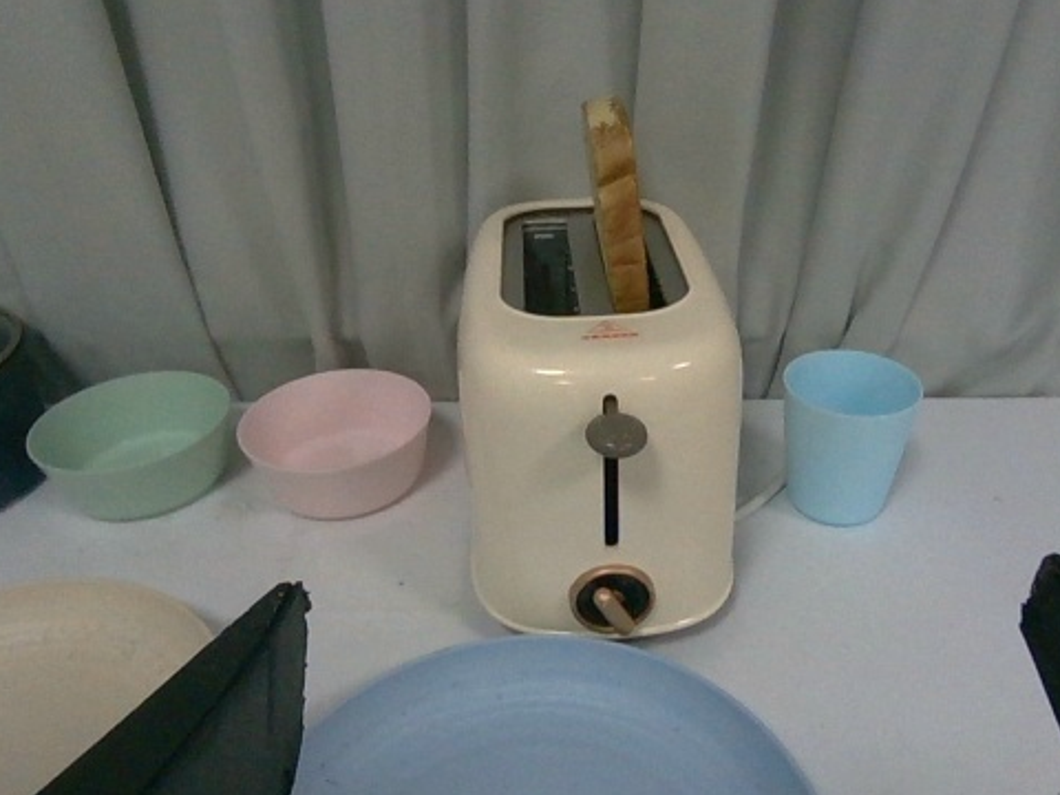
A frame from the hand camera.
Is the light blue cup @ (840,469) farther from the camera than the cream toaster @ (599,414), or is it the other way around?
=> That would be the light blue cup.
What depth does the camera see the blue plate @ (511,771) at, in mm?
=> Close to 366 mm.
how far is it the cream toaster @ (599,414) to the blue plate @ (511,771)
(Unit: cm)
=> Estimated: 15.4 cm.
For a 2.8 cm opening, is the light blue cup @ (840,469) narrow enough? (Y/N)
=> N
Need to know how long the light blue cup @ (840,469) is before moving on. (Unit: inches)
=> 4.0 in end to end.
